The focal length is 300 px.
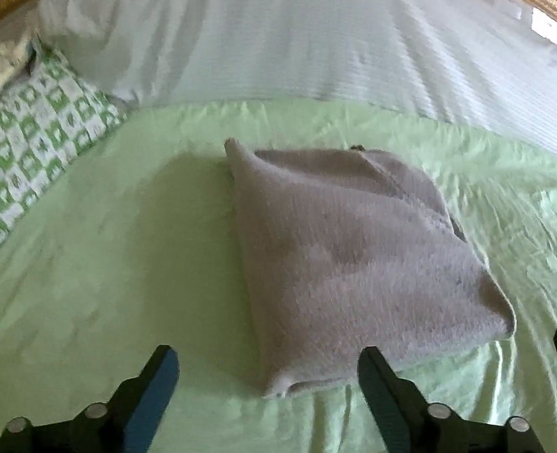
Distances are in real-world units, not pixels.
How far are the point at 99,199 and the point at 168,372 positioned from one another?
1.209 ft

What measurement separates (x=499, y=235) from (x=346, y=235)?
307mm

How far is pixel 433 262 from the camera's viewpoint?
251mm

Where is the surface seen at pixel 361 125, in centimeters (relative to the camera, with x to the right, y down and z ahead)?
(14.7, -18.4, 50.6)

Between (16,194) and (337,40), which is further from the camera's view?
(337,40)

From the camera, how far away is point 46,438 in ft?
0.158

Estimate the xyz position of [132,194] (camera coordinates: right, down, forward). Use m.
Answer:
(-0.201, -0.050, 0.381)

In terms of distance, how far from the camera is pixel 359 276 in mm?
239

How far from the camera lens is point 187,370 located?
8.90 inches

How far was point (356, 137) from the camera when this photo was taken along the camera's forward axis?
0.490 meters

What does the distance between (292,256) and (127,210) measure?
24.3cm

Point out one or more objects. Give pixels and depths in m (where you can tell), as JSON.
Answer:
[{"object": "green checked pillow", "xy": [14, 152]}, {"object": "light green bedsheet", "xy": [78, 294], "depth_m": 0.274}, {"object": "white striped duvet", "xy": [323, 39], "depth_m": 0.451}]

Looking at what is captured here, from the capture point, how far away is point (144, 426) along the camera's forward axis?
2.54 inches

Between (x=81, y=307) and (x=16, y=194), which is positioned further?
(x=16, y=194)

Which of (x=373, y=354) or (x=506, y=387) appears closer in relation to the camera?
(x=373, y=354)

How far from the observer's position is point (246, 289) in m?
0.291

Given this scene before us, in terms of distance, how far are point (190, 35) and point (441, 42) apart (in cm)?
43.6

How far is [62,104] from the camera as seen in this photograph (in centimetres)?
40.1
